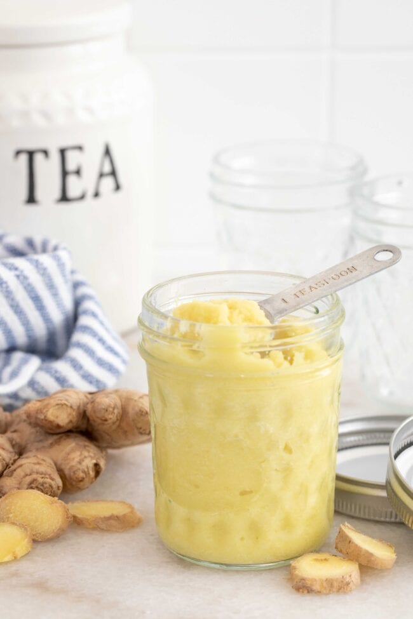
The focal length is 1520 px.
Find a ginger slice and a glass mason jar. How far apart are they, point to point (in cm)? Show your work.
Ginger slice: at (105, 515), depth ≈ 54.8 cm
Glass mason jar: at (241, 423), depth ≈ 50.0 cm
Difference across the image ≈ 6.0 cm
Depth difference = 54.8 - 50.0 = 4.8 cm
Straight-line distance = √(difference across the image² + depth difference²) = √(6.0² + 4.8²) = 7.7 cm
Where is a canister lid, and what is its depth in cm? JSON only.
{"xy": [365, 467], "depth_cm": 58.3}
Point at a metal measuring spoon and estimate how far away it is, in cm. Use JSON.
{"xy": [330, 280], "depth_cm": 51.2}
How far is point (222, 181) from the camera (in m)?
0.70
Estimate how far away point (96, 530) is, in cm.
54.9
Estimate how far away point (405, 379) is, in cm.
65.2
